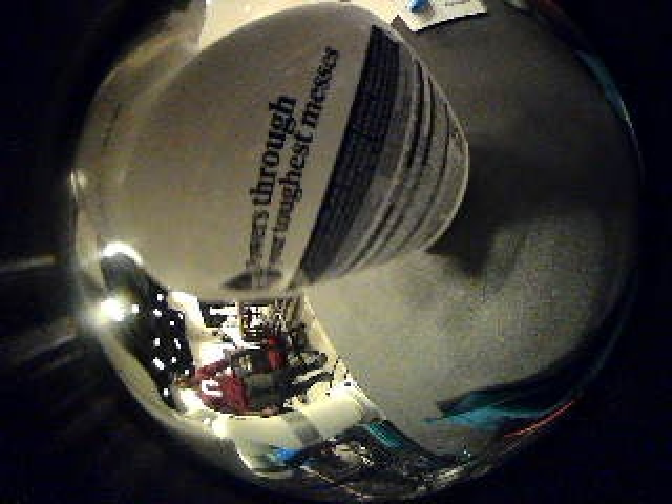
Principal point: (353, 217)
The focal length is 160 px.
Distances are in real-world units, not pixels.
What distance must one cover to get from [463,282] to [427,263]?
0.037 meters

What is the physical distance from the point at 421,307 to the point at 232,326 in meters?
1.773

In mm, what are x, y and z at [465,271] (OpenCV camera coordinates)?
(90, 49, 110)

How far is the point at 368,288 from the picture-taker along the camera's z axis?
0.585 ft

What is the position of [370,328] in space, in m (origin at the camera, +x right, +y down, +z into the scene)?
(0.017, 0.140, 0.162)

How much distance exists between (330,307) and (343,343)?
0.192 feet

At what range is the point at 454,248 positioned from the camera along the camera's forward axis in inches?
4.74

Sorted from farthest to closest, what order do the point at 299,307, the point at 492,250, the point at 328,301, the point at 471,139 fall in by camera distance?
the point at 299,307 → the point at 328,301 → the point at 471,139 → the point at 492,250

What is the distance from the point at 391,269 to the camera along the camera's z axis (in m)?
0.161

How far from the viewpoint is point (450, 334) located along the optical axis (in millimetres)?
101

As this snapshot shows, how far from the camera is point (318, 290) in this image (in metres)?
0.253

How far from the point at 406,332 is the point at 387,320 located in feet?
0.085

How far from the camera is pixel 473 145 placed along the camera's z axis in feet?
0.391

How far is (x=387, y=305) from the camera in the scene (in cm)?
15.5

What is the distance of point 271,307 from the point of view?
2749 millimetres

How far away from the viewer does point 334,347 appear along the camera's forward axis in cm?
19.8

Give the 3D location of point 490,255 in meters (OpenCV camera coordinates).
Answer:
(0.105, 0.033, 0.097)

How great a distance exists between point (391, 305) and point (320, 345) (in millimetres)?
1959

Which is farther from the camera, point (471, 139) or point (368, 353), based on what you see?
point (368, 353)

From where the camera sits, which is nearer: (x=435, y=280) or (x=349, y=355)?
(x=435, y=280)

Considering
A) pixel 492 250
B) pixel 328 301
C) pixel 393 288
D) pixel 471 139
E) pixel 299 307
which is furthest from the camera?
pixel 299 307

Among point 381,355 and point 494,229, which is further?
point 381,355

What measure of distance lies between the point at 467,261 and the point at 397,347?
11.6cm
